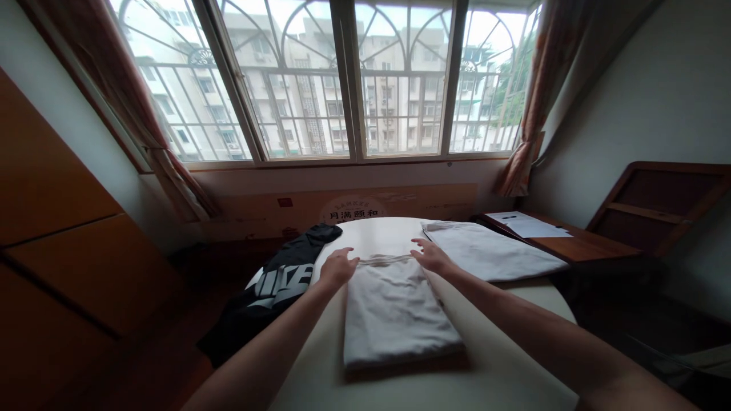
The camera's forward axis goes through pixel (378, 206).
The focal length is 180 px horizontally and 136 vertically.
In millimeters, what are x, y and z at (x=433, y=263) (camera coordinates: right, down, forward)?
(125, 173, 415)

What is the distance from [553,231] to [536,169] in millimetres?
823

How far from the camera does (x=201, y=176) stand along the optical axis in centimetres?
128.2

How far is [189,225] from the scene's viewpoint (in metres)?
1.24

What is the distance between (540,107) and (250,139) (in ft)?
6.81

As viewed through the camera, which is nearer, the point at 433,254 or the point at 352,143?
the point at 433,254

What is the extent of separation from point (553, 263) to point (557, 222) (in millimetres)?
1328

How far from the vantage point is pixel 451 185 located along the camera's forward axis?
1672mm

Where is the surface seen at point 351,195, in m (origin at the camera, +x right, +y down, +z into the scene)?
(-0.234, -0.131, 1.600)

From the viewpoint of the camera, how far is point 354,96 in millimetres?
1236

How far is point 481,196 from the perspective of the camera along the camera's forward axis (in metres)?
1.72

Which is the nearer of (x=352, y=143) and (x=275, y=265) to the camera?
(x=275, y=265)

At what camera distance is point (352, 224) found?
1570 mm

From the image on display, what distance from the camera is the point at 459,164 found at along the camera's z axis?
162.5 cm

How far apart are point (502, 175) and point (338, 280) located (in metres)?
1.88

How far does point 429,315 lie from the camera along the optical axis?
0.36 meters

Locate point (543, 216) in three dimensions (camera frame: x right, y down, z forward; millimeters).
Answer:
(1402, 120, 1548)

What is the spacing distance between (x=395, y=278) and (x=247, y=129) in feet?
5.04

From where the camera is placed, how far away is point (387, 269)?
0.51m

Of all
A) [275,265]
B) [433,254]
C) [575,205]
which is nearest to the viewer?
[433,254]

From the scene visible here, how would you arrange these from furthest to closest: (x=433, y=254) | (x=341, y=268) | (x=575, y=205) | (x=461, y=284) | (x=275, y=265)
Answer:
(x=575, y=205) > (x=275, y=265) > (x=433, y=254) > (x=341, y=268) > (x=461, y=284)

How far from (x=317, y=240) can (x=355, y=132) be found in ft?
3.71
